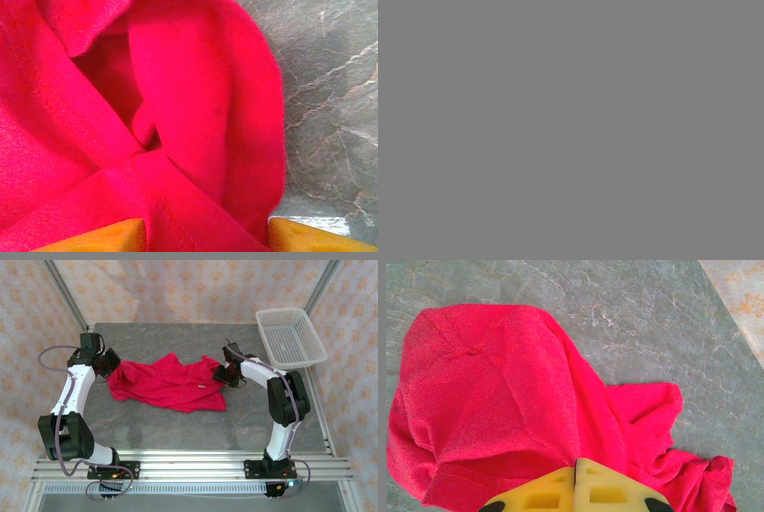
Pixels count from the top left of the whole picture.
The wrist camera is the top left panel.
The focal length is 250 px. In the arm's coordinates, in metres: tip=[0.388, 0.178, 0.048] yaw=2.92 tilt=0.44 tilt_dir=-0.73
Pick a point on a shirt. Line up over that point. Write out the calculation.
Shirt: at (191, 145)
Spot straight below the gripper: (206, 229)
Error right in the image ≈ -0.007 m
Error up in the image ≈ 0.031 m
Image right, in the arm's axes = (cos(yaw), sin(yaw)) = (cos(2.92), sin(2.92)) = (-0.976, 0.220)
Image up, in the arm's axes = (-sin(yaw), cos(yaw)) = (-0.220, -0.976)
Move = error right × image right + error up × image up = -0.007 × (-0.976, 0.220) + 0.031 × (-0.220, -0.976) = (0.000, -0.032) m
New position = tip + move = (0.388, 0.178) + (0.000, -0.032) = (0.388, 0.146) m
Length of the move = √(0.000² + (-0.032)²) = 0.032 m
Already lined up (within 0.02 m)? 0.032 ≥ 0.02, so no
